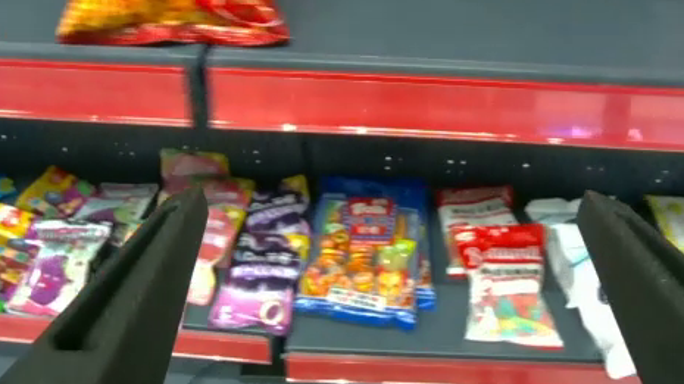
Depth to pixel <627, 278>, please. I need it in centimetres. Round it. It's 10cm away.
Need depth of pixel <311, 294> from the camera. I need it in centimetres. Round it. The depth is 56cm.
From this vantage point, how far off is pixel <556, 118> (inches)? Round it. Somewhere near 11in.
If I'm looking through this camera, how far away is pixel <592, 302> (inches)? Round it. I'd estimate 21in.
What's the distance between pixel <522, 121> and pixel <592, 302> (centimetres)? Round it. Somewhere around 36cm.
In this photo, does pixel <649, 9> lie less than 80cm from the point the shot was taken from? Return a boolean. True
